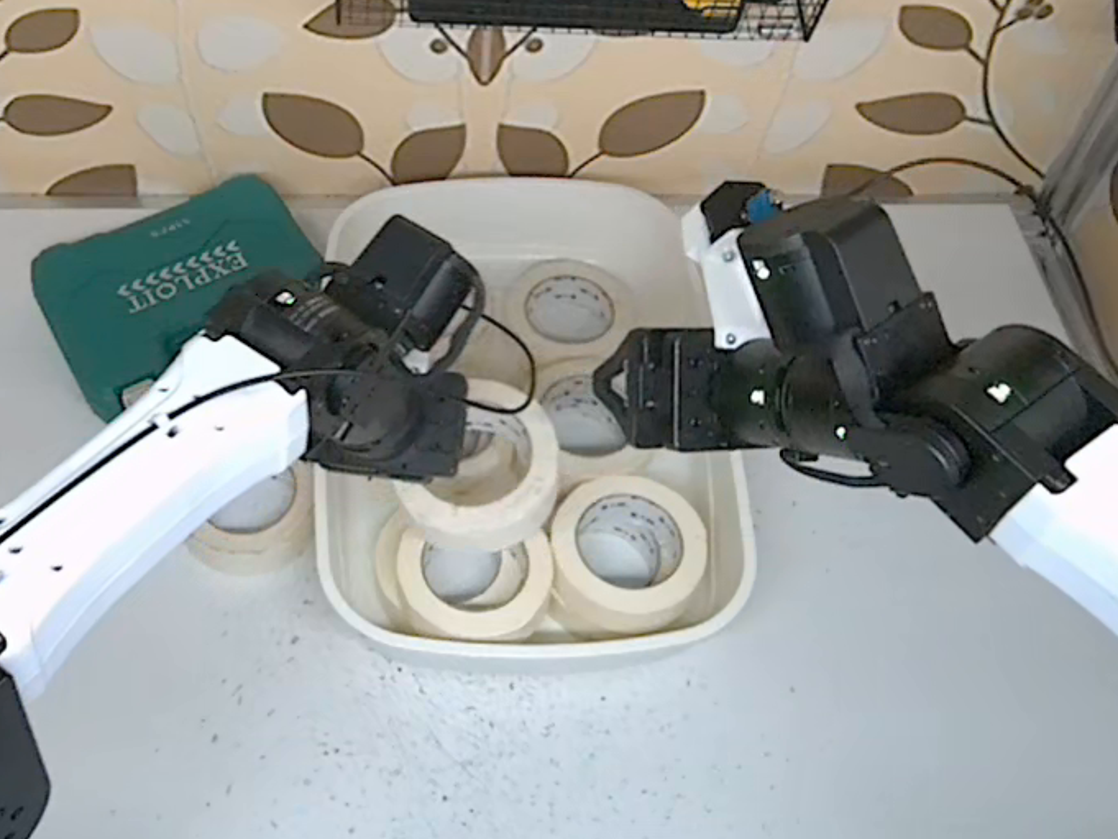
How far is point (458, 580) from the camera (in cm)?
96.0
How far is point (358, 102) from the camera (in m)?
1.179
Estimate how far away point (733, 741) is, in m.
0.886
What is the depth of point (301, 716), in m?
0.904
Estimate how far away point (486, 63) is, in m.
1.143
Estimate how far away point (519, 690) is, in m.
0.914
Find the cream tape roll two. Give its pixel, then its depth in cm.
(627, 611), 88.0 cm
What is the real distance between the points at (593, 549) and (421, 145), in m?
0.452
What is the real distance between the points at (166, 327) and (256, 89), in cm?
25.3
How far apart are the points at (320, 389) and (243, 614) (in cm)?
44.3
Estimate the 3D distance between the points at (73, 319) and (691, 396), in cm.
63.5
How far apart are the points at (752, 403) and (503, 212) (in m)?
0.652
